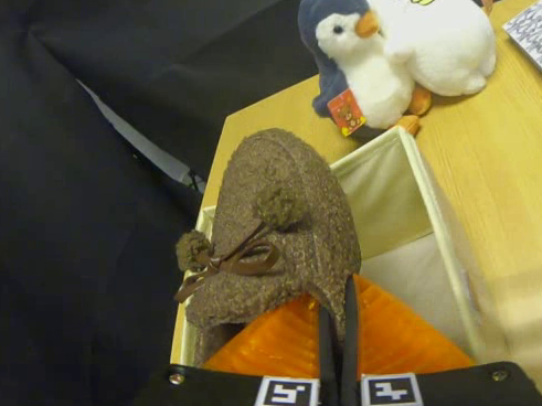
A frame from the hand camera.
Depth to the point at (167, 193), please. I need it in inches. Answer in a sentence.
The camera's distance to the point at (167, 193) comes out to 37.0 inches.
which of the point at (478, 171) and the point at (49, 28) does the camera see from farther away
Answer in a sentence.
Of the point at (478, 171) and the point at (49, 28), the one with the larger depth is the point at (49, 28).
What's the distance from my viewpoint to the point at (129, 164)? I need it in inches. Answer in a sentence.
Seen from the camera, the point at (129, 164) lies at a depth of 33.9 inches.
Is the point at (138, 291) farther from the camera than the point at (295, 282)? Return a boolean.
true
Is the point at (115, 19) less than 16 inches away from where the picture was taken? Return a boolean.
false
